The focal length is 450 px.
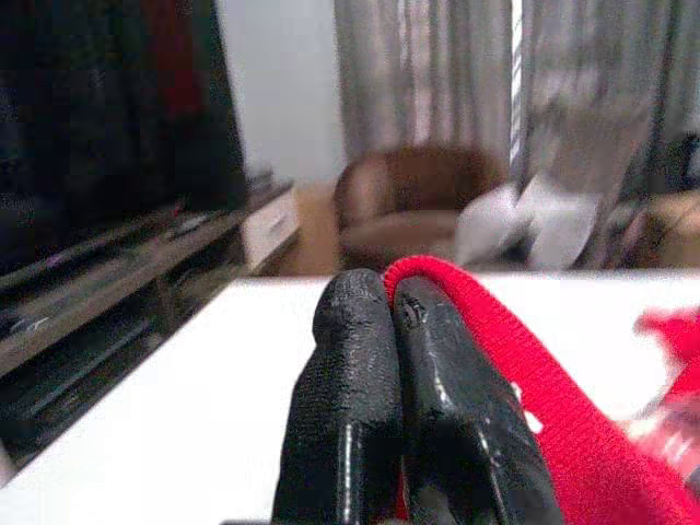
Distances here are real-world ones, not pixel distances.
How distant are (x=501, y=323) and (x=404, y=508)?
4.7 cm

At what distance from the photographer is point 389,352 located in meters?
0.068

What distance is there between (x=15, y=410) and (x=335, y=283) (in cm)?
100.4

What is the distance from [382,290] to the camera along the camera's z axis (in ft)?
0.283

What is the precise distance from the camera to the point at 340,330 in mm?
70

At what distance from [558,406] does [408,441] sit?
46 millimetres

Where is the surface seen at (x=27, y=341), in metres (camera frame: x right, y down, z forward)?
(-0.632, 0.148, 0.853)

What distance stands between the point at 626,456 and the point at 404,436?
0.050 metres

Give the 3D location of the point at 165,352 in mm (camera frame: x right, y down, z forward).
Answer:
(-248, 115, 583)

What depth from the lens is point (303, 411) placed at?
0.202 feet

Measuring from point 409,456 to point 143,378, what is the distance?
545 mm

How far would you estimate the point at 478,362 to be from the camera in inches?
2.64

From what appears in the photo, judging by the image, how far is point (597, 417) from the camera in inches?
3.52

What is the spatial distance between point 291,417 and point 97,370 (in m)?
1.107

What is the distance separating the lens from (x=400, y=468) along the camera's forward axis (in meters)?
0.062

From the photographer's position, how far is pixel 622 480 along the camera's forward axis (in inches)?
3.18

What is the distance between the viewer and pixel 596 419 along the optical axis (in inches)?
3.51

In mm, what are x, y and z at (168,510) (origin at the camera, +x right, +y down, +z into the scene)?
(-145, 192, 346)

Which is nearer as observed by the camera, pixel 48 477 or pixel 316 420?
pixel 316 420
